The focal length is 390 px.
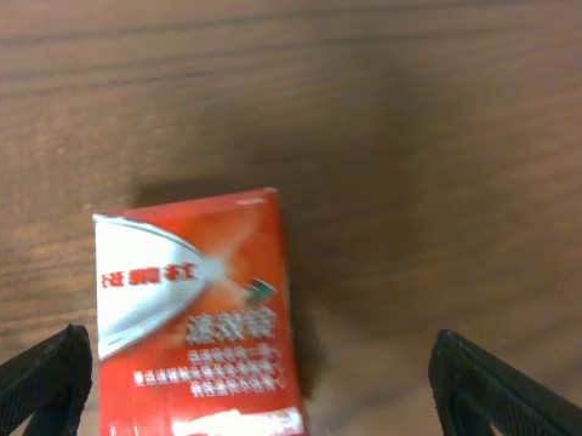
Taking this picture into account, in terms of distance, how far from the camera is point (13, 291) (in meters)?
0.167

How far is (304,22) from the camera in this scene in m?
0.192

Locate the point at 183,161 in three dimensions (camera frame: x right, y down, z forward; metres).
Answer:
(-0.050, -0.026, 0.179)

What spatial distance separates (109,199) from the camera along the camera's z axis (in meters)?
0.176

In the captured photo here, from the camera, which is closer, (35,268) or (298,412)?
(298,412)

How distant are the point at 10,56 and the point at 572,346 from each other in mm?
290

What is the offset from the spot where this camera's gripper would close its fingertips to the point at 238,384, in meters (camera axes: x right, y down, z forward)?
(-0.009, 0.020, 0.033)

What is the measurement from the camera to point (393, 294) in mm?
169

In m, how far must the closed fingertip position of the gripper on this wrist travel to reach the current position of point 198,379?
0.045

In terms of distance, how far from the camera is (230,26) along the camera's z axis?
0.192m

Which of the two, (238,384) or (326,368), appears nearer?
(238,384)

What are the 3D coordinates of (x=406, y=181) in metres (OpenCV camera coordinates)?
(0.051, -0.016, 0.178)

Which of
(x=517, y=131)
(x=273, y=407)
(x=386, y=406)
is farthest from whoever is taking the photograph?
(x=517, y=131)

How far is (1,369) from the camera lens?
0.215ft

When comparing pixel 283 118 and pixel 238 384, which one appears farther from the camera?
pixel 283 118

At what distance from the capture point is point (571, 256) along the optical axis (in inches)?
6.81

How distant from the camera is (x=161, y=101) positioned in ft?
0.605

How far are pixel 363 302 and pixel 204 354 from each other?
0.071m

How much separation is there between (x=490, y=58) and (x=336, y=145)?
8.3 cm

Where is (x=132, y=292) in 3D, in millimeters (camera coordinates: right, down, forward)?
(-56, 26, 135)

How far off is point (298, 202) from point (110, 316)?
3.51 inches

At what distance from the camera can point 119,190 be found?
0.578ft

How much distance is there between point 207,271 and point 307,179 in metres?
0.066

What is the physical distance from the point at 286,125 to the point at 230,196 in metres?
0.056

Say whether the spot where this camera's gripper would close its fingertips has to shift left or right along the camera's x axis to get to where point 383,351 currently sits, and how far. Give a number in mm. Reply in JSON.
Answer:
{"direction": "right", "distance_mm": 46}

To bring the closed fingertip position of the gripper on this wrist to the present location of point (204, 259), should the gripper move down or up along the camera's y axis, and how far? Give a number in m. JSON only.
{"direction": "up", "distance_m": 0.020}

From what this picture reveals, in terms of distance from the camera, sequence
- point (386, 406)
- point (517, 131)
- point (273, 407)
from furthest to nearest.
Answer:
point (517, 131)
point (386, 406)
point (273, 407)
